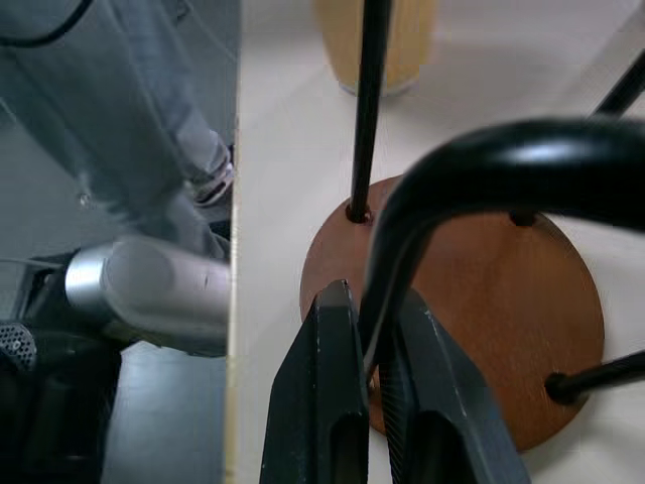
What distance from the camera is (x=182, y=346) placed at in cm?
40.9

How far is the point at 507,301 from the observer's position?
0.13 m

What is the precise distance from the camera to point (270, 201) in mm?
203

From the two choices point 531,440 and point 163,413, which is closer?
point 531,440

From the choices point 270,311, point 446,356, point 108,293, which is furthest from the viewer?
point 108,293

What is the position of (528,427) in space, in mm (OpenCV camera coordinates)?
(68, 59, 127)

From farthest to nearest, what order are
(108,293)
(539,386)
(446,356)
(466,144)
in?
1. (108,293)
2. (539,386)
3. (446,356)
4. (466,144)

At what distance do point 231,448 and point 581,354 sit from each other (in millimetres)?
129

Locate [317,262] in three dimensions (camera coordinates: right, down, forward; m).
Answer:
(0.000, 0.008, 0.159)

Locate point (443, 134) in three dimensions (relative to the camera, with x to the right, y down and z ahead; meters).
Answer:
(0.065, -0.056, 0.206)

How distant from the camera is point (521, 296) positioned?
13.4 centimetres

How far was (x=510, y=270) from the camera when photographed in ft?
0.47

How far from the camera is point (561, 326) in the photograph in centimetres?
13.2

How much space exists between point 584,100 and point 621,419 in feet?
0.50

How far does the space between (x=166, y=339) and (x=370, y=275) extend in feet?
1.19

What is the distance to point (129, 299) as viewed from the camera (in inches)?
12.59

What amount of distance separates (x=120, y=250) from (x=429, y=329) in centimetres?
31.2

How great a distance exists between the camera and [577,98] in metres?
0.20

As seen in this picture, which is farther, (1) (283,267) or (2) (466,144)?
(1) (283,267)

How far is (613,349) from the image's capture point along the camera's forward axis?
142mm

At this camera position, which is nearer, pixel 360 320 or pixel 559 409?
pixel 360 320

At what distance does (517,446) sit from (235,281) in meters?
0.13
